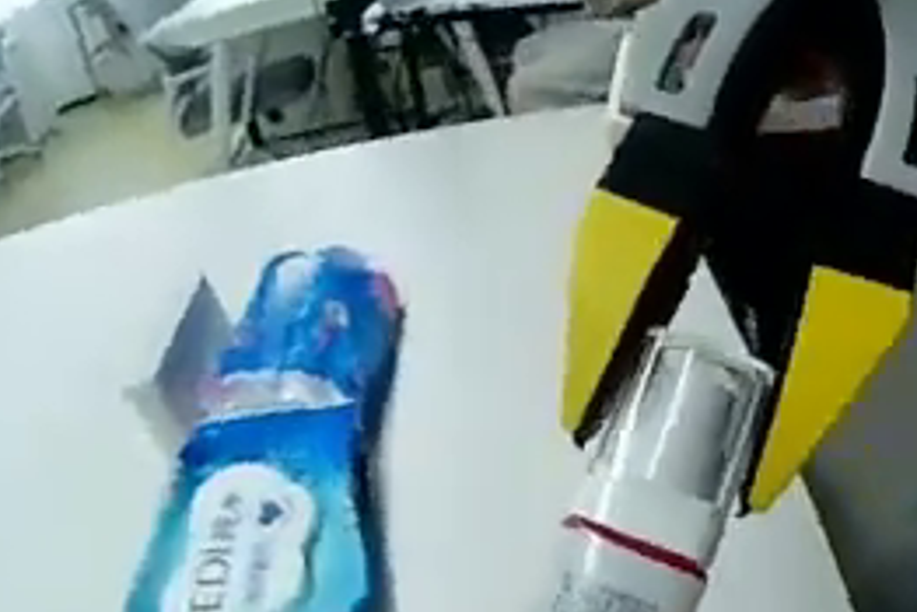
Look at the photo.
Should the white cap at 670,428 go left or right if it is to be horizontally centred in this photo?
(a) right (b) left

(b) left

Would the gripper, opening to 5.3 cm, be too small for the white cap at 670,428?
(a) No (b) Yes

(a) No

To reach the blue soft wipes pack, which way would the white cap at 670,428 need to slide across the image, right or left?
(a) left (b) right

(a) left

Tell me: is the blue soft wipes pack closer to or farther from the camera than the white cap at 670,428?
(a) closer (b) farther

(b) farther

